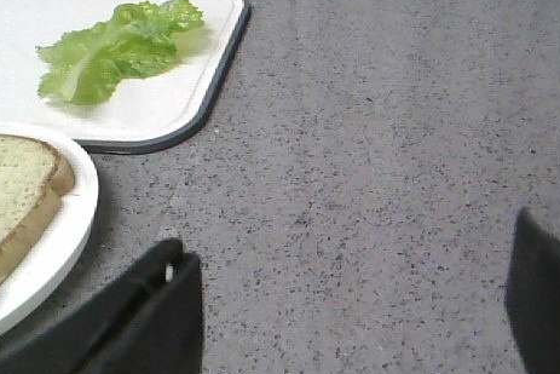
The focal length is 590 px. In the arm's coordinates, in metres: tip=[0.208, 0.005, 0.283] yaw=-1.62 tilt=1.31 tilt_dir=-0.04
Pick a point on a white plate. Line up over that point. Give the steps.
White plate: at (48, 260)
Going straight down, the gripper lands: below the picture
Gap right in the picture ~ -0.172 m
Gap up in the picture ~ 0.147 m
Picture right, in the arm's axes = (cos(yaw), sin(yaw)) = (cos(-1.62), sin(-1.62)) = (-0.049, -0.999)
Picture up, in the arm's axes = (-sin(yaw), cos(yaw)) = (0.999, -0.049)
Move = gap right * picture right + gap up * picture up = -0.172 * (-0.049, -0.999) + 0.147 * (0.999, -0.049) = (0.155, 0.165) m
New position = tip + move = (0.208, 0.005) + (0.155, 0.165) = (0.363, 0.170) m
Length of the move = sqrt(0.155**2 + 0.165**2) = 0.226 m
Lined up already (within 0.02 m)? 0.226 >= 0.02, so no
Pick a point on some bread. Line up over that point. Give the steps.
Bread: at (13, 178)
Going straight down, the gripper lands: below the picture
Gap right in the picture ~ -0.207 m
Gap up in the picture ~ 0.196 m
Picture right, in the arm's axes = (cos(yaw), sin(yaw)) = (cos(-1.62), sin(-1.62)) = (-0.049, -0.999)
Picture up, in the arm's axes = (-sin(yaw), cos(yaw)) = (0.999, -0.049)
Move = gap right * picture right + gap up * picture up = -0.207 * (-0.049, -0.999) + 0.196 * (0.999, -0.049) = (0.206, 0.197) m
New position = tip + move = (0.208, 0.005) + (0.206, 0.197) = (0.414, 0.202) m
Length of the move = sqrt(0.206**2 + 0.197**2) = 0.285 m
Lined up already (within 0.02 m)? 0.285 >= 0.02, so no
